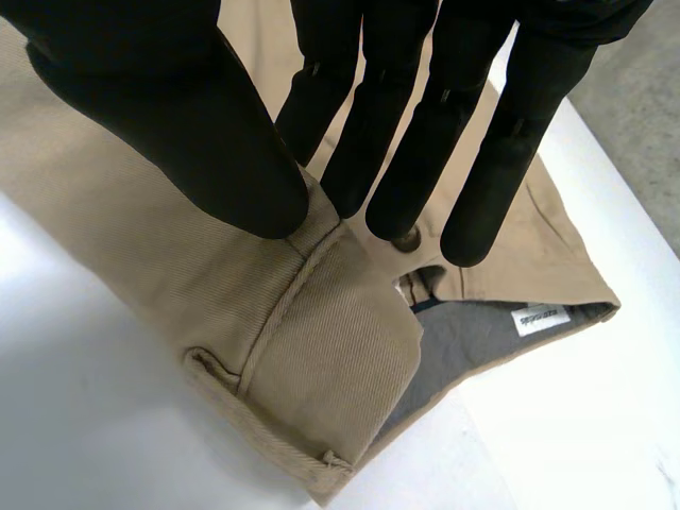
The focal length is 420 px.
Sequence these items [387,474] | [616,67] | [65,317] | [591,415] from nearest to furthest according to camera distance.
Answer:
[65,317]
[387,474]
[591,415]
[616,67]

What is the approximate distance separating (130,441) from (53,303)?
0.170 feet

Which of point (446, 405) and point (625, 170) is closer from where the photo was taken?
point (446, 405)

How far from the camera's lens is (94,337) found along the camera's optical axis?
139 mm

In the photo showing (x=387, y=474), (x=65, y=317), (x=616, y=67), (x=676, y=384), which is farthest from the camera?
(x=616, y=67)

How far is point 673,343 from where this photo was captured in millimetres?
415

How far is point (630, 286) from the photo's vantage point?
0.429 metres

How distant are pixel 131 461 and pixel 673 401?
1.375 feet

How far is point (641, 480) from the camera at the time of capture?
0.899 feet

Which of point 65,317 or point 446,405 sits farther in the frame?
point 446,405

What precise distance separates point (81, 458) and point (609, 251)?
49.4cm

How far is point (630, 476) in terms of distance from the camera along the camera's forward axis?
26.9cm

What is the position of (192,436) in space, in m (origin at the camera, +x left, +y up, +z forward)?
(0.049, -0.063, 0.141)

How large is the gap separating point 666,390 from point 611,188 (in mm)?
301

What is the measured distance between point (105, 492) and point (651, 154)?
716mm

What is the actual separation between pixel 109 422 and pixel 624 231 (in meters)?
0.569

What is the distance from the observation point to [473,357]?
0.232 metres

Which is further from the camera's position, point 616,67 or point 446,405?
point 616,67

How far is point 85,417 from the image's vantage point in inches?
4.94

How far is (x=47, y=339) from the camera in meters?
0.131

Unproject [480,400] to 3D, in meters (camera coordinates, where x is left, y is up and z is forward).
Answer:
(-0.078, -0.080, 0.225)

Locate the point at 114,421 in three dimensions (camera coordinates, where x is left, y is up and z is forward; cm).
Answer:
(6.9, -5.3, 12.9)

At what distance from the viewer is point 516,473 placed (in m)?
0.215
